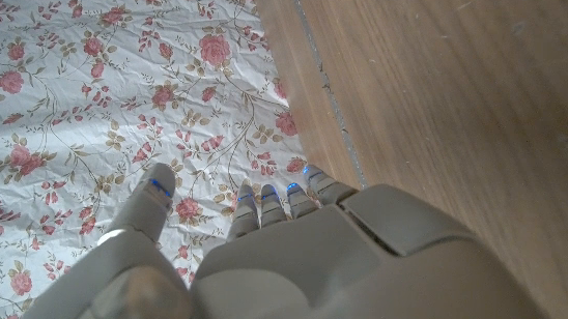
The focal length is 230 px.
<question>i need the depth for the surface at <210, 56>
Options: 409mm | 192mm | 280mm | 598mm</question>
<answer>598mm</answer>
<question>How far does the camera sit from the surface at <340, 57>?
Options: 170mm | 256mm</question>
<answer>256mm</answer>
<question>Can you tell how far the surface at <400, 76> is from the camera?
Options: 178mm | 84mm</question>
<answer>178mm</answer>
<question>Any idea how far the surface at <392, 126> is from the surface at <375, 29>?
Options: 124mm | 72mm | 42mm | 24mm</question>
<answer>72mm</answer>
